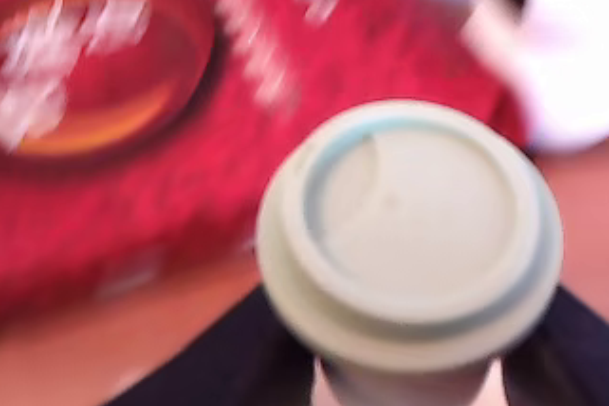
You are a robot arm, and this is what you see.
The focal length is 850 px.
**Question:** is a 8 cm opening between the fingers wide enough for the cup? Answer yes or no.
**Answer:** yes

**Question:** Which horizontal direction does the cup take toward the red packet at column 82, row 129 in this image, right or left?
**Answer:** left

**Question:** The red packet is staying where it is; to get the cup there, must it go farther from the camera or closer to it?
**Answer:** farther

